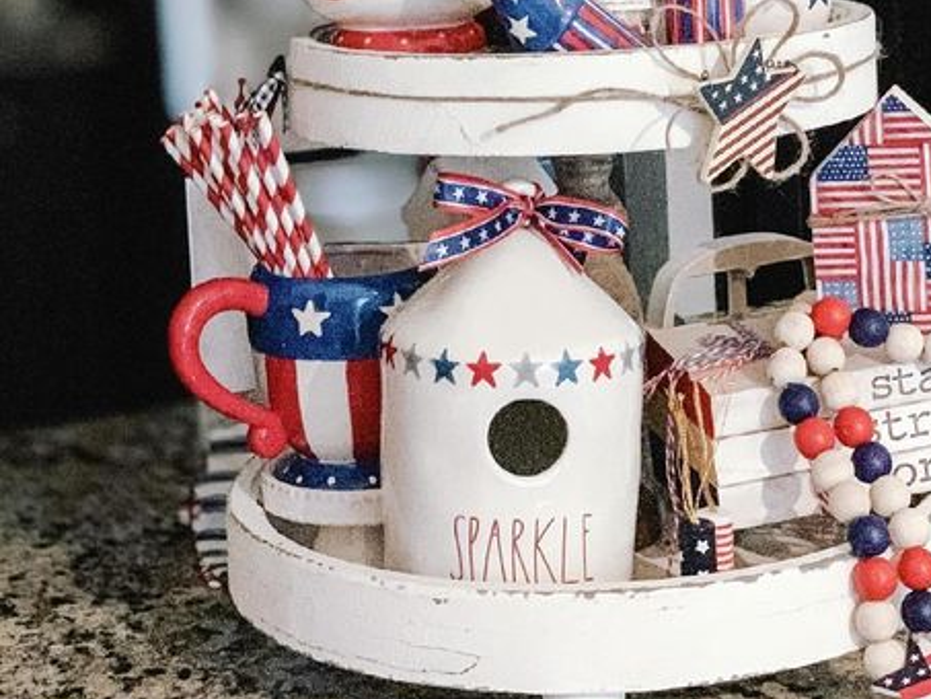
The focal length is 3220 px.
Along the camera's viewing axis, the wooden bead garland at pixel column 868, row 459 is 1.39m out.
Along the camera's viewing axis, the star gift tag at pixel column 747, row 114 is 1.37m out.
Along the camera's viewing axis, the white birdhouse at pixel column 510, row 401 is 1.36m out.
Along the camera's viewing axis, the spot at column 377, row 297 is 1.43m out.
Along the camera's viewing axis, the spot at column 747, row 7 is 1.43m out.
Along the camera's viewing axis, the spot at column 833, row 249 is 1.43m out.
